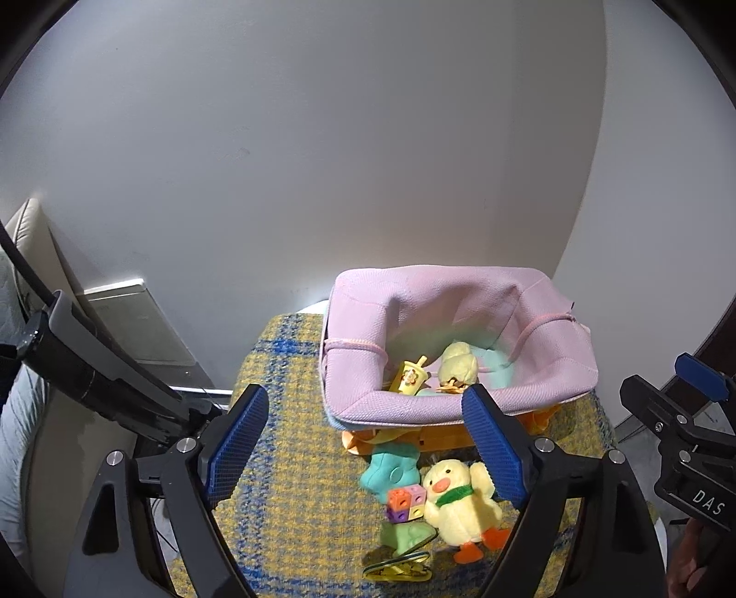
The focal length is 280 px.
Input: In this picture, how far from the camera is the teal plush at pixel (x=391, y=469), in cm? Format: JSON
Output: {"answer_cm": 27.7}
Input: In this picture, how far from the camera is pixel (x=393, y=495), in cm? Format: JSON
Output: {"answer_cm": 26.1}
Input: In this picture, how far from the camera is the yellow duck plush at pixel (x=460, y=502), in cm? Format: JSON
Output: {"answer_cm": 23.7}
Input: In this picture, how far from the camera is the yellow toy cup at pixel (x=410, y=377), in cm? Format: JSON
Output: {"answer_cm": 35.7}
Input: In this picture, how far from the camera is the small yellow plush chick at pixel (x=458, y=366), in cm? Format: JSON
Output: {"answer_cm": 34.2}
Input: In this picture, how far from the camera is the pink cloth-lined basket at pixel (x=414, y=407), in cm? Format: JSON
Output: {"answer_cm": 22.7}
